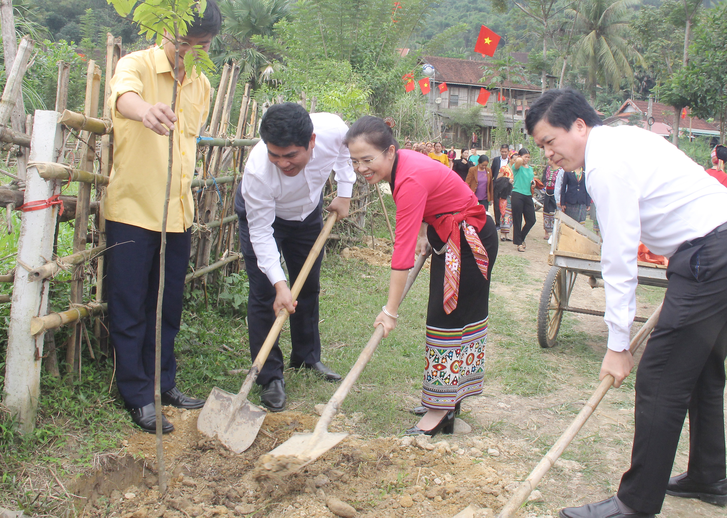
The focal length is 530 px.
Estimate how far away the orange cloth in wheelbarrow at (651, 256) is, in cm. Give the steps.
Endpoints: (638, 247), (667, 265)
True size ≈ 26.3 cm
Apparent size = √((667 - 638)² + (265 - 247)²) = 34 px
Depth = focal length · true size / apparent size = 530 · 26.3 / 34 = 410.0 cm
